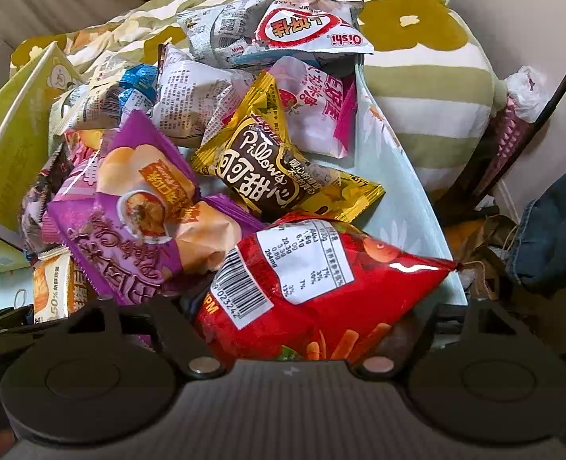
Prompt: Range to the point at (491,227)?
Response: 58.5cm

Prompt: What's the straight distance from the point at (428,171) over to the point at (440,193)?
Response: 11.0cm

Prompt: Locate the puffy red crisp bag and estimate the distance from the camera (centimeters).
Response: (325,278), 9.2cm

